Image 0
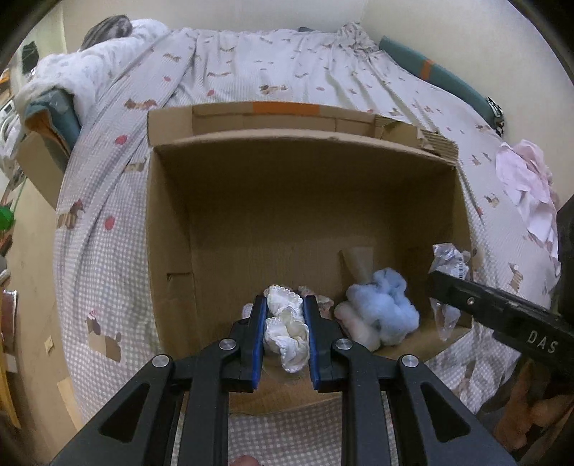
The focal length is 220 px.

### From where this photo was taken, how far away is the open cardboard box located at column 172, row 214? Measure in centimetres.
15.8cm.

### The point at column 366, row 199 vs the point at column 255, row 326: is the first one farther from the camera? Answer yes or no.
Yes.

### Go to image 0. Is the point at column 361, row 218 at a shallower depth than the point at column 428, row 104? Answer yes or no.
Yes.

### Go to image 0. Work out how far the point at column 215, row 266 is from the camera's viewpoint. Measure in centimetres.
21.6cm.

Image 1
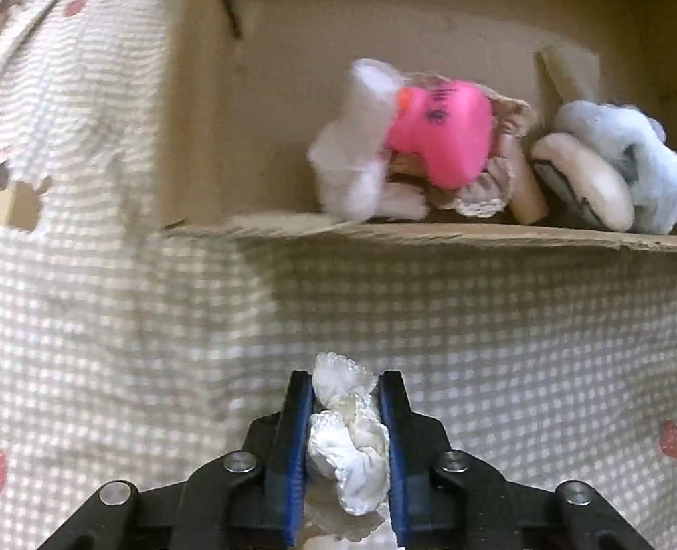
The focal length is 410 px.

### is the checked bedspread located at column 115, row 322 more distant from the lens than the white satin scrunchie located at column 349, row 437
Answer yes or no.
Yes.

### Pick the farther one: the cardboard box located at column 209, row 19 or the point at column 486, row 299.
The point at column 486, row 299.

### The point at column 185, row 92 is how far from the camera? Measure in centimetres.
9.1cm.

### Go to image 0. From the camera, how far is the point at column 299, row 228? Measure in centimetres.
23.7cm.

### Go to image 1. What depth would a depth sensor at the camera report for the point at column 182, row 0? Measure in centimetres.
7.8cm.

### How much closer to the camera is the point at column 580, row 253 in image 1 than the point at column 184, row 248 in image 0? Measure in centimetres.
2.6cm.

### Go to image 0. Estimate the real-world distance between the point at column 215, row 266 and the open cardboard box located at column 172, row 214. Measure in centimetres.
7.6cm.

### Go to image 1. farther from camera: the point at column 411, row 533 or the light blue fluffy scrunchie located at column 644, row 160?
The light blue fluffy scrunchie located at column 644, row 160.

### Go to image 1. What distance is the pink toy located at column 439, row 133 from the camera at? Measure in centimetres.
14.0cm.

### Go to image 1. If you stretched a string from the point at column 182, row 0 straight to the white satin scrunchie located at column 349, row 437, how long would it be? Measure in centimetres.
11.3cm.

